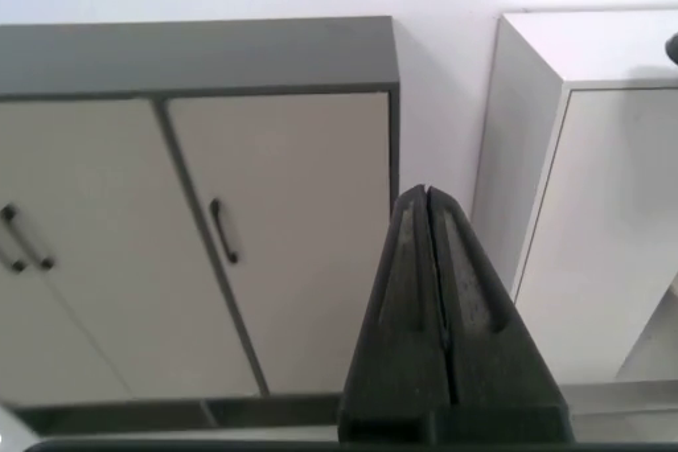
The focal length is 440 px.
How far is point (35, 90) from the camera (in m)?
0.466
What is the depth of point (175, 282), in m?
0.636
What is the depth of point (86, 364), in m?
0.778
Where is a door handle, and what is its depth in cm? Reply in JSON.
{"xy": [44, 262], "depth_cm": 61.4}
